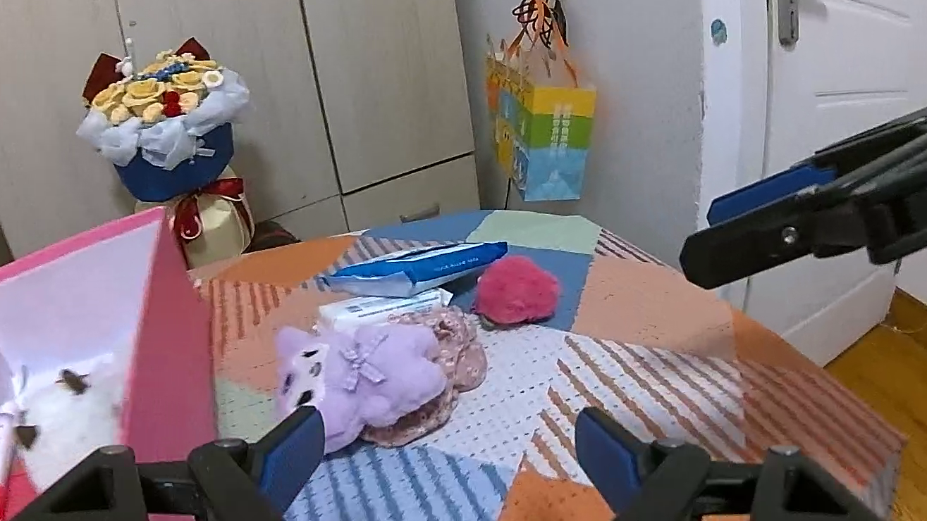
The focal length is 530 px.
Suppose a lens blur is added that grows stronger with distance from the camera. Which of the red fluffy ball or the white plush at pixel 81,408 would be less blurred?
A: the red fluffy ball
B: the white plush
B
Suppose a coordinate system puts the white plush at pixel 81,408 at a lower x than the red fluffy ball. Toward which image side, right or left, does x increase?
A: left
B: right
B
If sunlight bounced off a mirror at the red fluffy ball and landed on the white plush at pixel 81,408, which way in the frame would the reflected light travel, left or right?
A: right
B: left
B
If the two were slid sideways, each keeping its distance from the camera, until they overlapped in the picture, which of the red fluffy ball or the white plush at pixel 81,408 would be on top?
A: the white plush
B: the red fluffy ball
A
